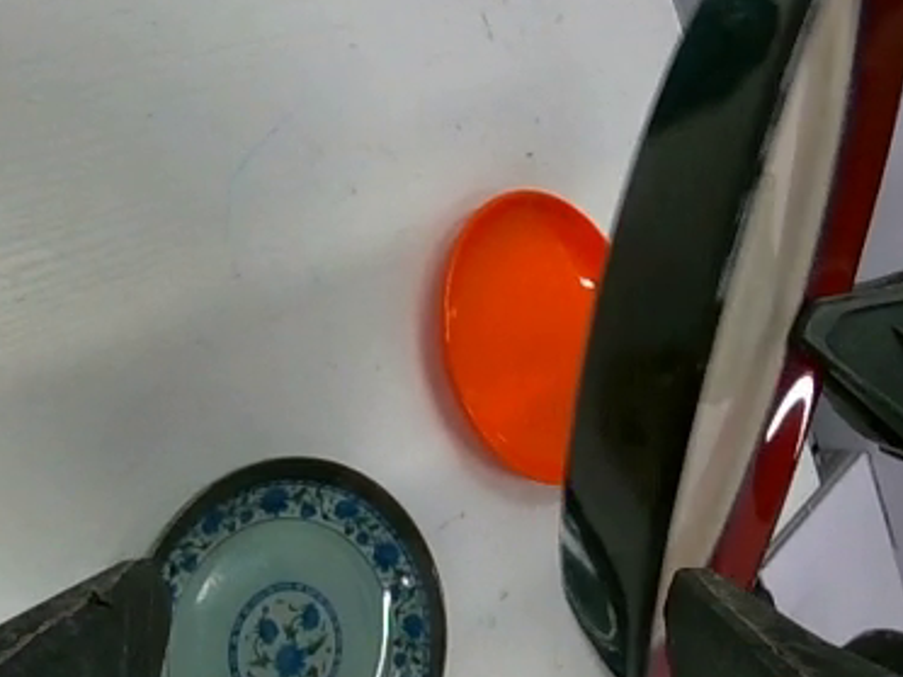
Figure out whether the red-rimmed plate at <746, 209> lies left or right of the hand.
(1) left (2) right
2
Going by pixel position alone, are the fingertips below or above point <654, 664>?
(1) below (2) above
2
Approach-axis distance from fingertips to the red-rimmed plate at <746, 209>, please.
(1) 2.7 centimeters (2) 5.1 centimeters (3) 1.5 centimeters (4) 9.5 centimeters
1
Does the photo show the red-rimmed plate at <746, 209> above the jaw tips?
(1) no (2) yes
2
